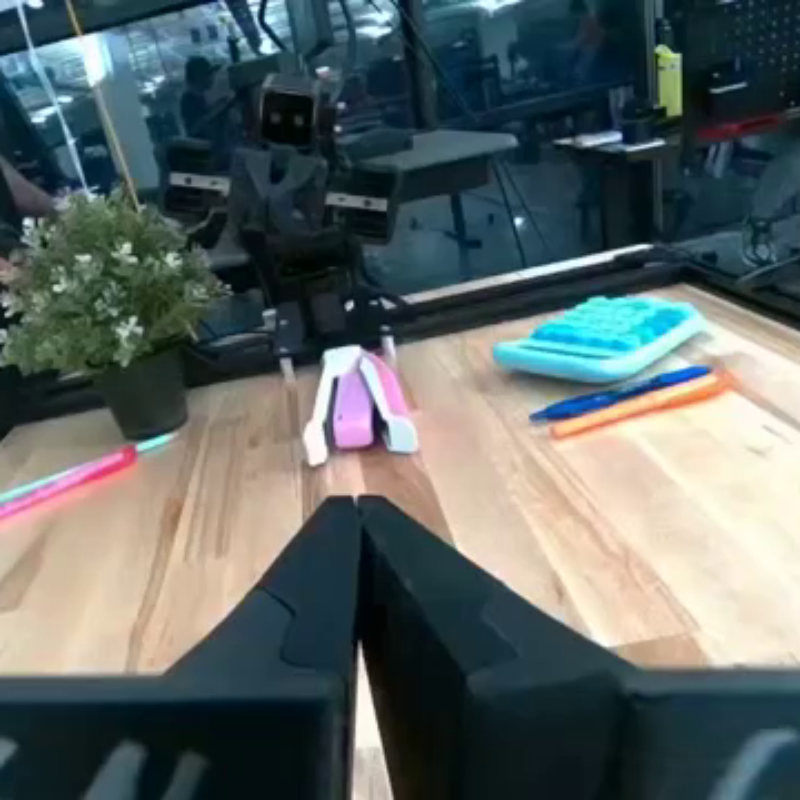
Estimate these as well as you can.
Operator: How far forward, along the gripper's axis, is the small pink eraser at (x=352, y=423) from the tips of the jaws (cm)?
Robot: Still 40.3 cm.
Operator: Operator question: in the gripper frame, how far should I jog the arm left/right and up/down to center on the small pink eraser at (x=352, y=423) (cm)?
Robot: Move 3.2 cm right and 15.2 cm down.
